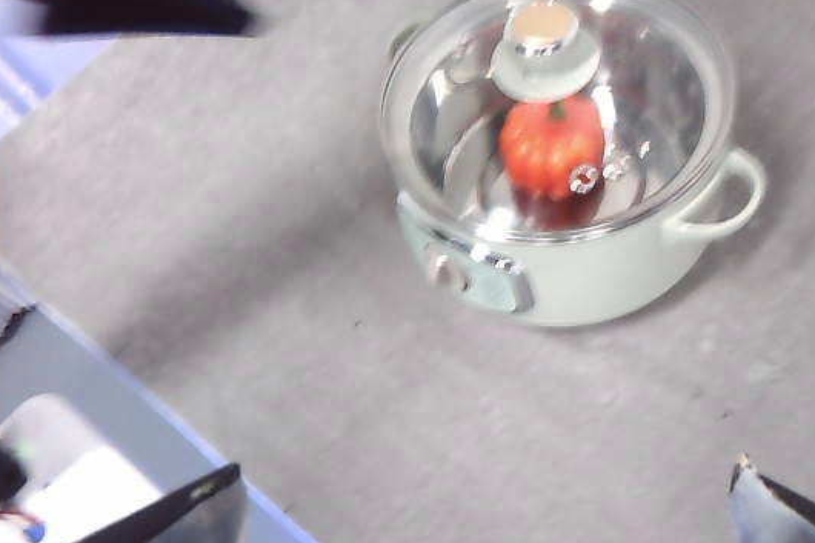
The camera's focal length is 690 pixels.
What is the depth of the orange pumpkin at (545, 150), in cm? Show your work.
Real span ≈ 7.8 cm
Edge pixels: (501, 157), (603, 142)
Span in the image = √((603 − 501)² + (157 − 142)²) = 103 px
Depth = focal length × real span / span in the image = 690 × 7.8 / 103 = 52.3 cm
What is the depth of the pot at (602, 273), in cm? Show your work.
Real span ≈ 23.6 cm
Edge pixels: (396, 199), (736, 95)
Span in the image = √((736 − 396)² + (199 − 95)²) = 356 px
Depth = focal length × real span / span in the image = 690 × 23.6 / 356 = 45.7 cm
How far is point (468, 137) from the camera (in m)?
0.579
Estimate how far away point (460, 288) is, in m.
0.501
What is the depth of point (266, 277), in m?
0.609
